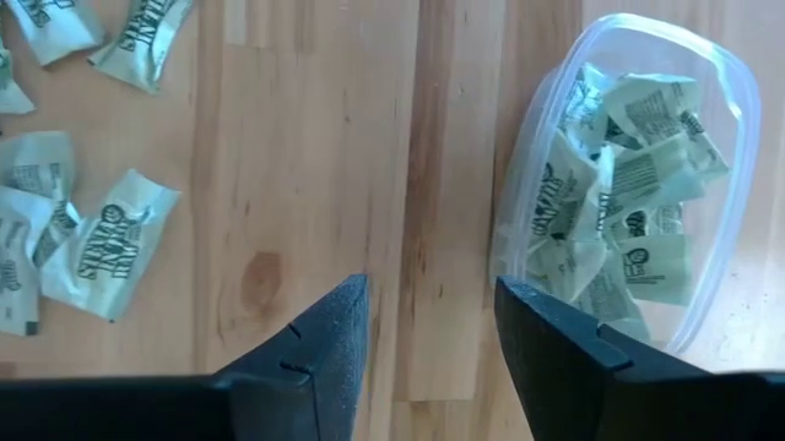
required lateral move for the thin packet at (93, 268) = left
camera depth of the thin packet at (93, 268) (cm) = 16.3
